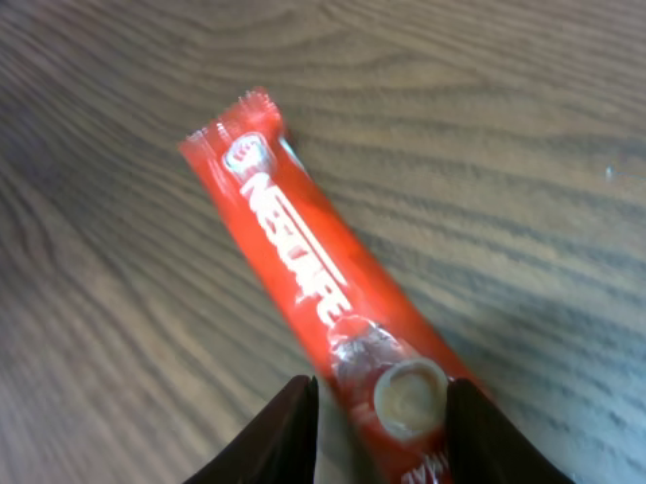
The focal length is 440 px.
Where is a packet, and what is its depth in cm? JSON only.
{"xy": [385, 363], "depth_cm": 10.1}
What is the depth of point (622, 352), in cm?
10.2
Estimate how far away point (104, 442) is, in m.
0.123
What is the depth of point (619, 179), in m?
0.120
